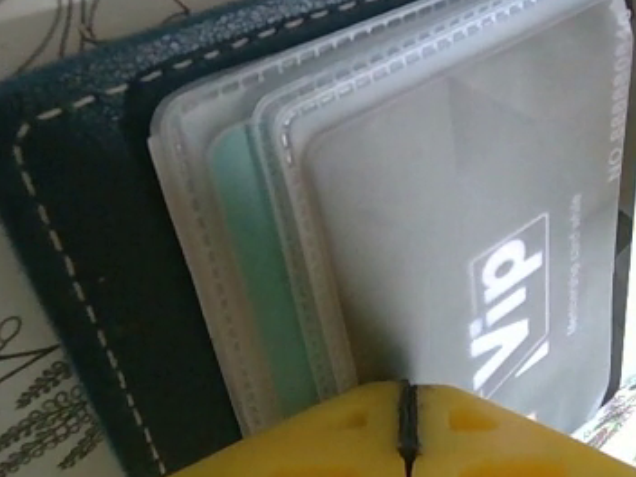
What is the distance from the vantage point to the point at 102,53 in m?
0.063

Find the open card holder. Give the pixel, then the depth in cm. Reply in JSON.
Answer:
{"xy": [60, 215], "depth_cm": 6.6}

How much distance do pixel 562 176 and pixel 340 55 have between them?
0.133 feet

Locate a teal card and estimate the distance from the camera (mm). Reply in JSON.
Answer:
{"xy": [250, 252], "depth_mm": 73}

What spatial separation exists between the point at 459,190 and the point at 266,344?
0.093 feet

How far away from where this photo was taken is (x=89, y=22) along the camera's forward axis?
6.3 cm

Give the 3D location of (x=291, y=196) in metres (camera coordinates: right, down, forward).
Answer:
(-0.002, -0.004, 0.070)

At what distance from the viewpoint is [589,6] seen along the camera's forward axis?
81 millimetres

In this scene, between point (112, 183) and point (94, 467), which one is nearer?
point (112, 183)

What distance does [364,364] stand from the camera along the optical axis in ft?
0.288

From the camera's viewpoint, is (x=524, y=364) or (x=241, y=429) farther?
(x=524, y=364)

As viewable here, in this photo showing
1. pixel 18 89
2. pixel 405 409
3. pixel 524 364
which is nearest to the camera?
pixel 18 89

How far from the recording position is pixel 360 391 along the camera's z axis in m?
0.090

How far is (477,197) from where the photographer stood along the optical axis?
0.085 m

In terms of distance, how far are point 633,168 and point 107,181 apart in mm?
77

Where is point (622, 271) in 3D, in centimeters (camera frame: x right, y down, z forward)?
(5.1, 0.6, 11.5)

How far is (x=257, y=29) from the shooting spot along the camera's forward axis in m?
0.068

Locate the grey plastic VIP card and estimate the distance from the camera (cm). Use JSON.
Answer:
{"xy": [477, 177], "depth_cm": 8.4}

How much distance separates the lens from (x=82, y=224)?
67 millimetres
